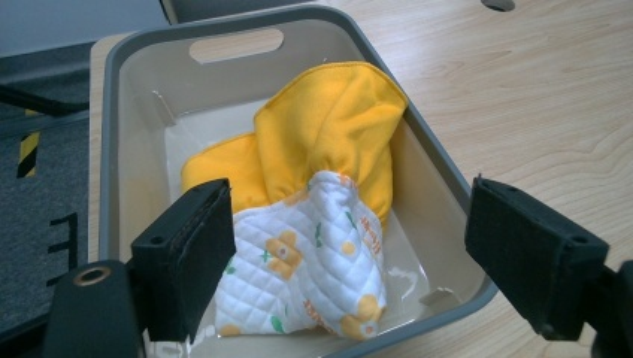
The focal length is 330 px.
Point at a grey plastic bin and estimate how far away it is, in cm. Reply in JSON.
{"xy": [181, 102], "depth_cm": 30.7}
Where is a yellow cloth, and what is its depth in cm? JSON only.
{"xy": [326, 123], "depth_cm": 18.7}
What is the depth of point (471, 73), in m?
0.378
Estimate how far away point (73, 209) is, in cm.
93.4
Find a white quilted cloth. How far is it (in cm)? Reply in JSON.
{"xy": [302, 282], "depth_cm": 18.6}
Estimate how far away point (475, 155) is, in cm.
31.1
